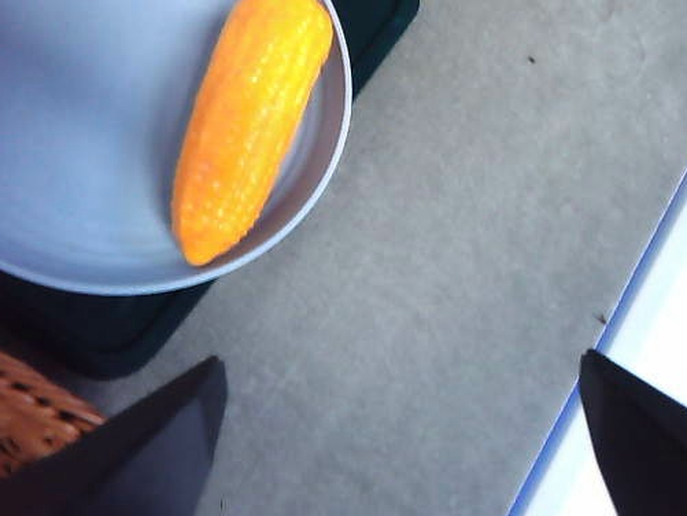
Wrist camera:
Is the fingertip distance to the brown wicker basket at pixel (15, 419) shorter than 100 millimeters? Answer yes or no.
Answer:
No.
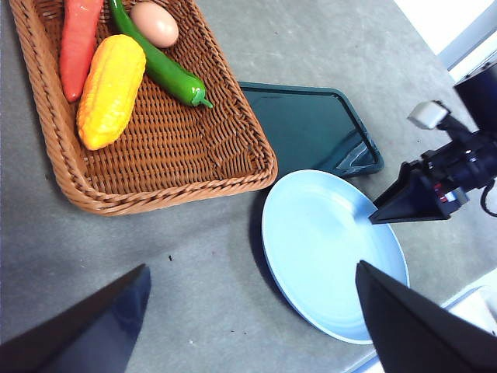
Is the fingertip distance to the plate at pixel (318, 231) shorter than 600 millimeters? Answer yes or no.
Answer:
Yes.
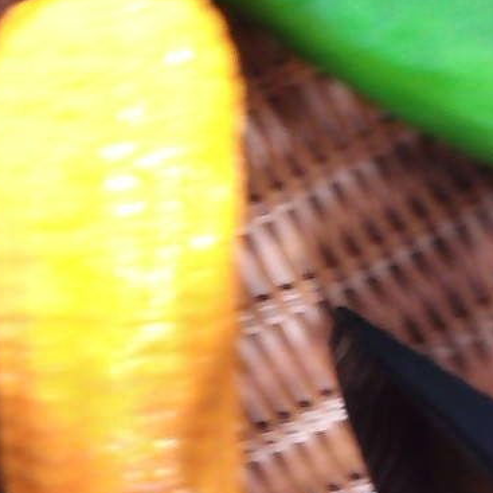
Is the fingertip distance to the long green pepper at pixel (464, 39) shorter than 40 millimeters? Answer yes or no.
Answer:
No.
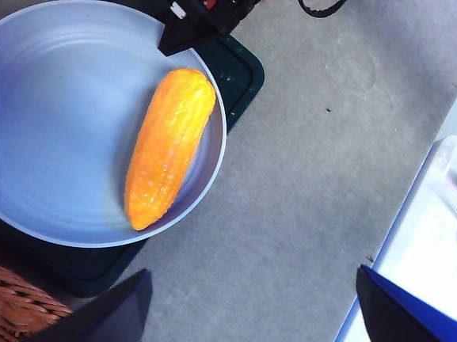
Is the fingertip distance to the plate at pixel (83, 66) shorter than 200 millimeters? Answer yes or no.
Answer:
No.
